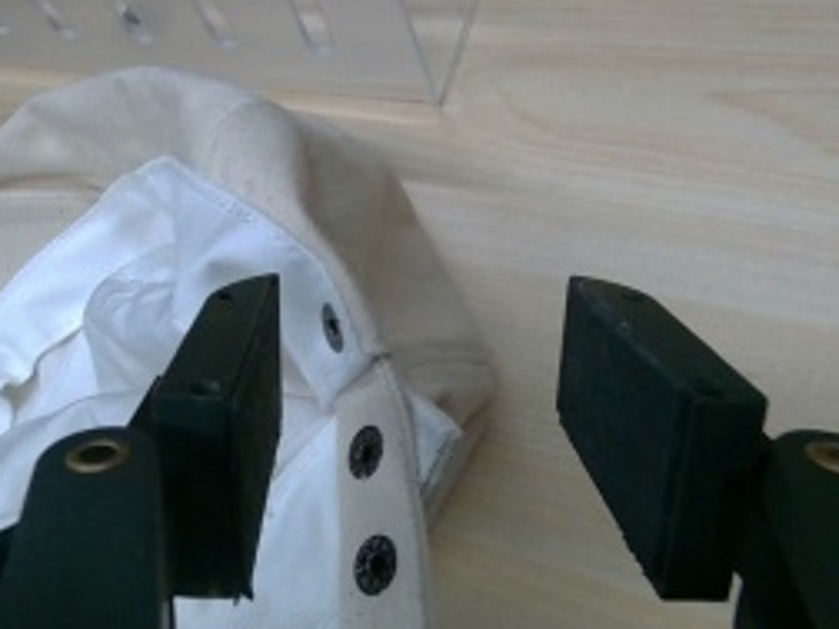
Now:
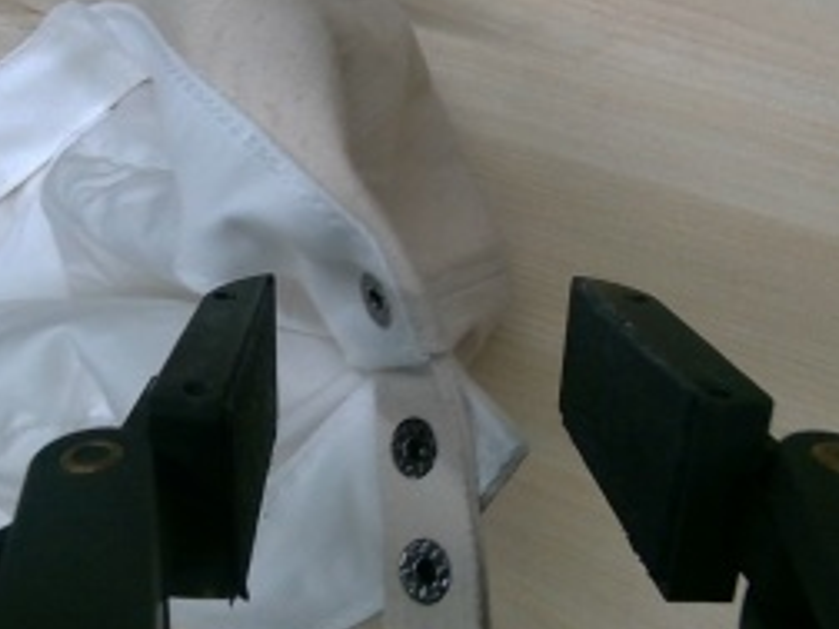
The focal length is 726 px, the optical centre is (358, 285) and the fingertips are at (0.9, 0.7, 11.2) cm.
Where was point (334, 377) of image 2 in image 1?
[310, 423]
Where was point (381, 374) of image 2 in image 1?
[340, 398]
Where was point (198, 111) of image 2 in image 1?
[197, 200]
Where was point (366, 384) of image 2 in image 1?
[332, 418]
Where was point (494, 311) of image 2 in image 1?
[472, 390]
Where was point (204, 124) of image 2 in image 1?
[201, 206]
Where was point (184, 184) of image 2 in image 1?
[179, 253]
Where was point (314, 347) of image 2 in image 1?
[299, 405]
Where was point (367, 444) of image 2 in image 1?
[331, 466]
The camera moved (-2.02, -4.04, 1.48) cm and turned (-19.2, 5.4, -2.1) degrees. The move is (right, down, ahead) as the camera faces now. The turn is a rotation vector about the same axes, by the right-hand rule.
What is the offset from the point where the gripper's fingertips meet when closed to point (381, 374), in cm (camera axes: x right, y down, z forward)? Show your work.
Same point in image 1: (340, 398)
Lens distortion: small
Without the rotation = (340, 398) rotated by (19.2, -5.4, 2.1) degrees = (271, 150)
Parallax in y = 150 − 374 = -224 px
Pixels from centre = 150 − 285 = -135 px
Depth = (focal length × move down − pixels from centre × move ahead) ÷ parallax = (726 × (-4.04) − (-135) × 1.48) ÷ (-224) = (-2933.04 − (-199.8)) ÷ (-224) = -2733.24 ÷ (-224) = 12.2 cm
Right of the camera = (x − centre x) × depth ÷ focal length = (381 − 358) × 12.2 ÷ 726 = 0.4 cm
Down from the camera = (y − centre y) × depth ÷ focal length = (374 − 285) × 12.2 ÷ 726 = 1.5 cm
From the fingertips = (right, down, depth) − fingertips = (0.4, 1.5, 12.2) − (0.9, 0.7, 11.2) = (-0.5, 0.8, 1.0) cm
Between the fingers? maybe
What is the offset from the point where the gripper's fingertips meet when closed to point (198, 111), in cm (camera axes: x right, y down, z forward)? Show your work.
Same point in image 1: (197, 200)
Lens distortion: small
Without the rotation = (197, 200) rotated by (19.2, -5.4, 2.1) degrees = (110, -82)
Parallax in y = -82 − 111 = -193 px
Pixels from centre = -82 − 285 = -367 px
Depth = (focal length × move down − pixels from centre × move ahead) ÷ parallax = (726 × (-4.04) − (-367) × 1.48) ÷ (-193) = (-2933.04 − (-543.16)) ÷ (-193) = -2389.88 ÷ (-193) = 12.4 cm
Right of the camera = (x − centre x) × depth ÷ focal length = (198 − 358) × 12.4 ÷ 726 = -2.7 cm
Down from the camera = (y − centre y) × depth ÷ focal length = (111 − 285) × 12.4 ÷ 726 = -3.0 cm
From the fingertips = (right, down, depth) − fingertips = (-2.7, -3.0, 12.4) − (0.9, 0.7, 11.2) = (-3.6, -3.7, 1.2) cm
Between the fingers? no
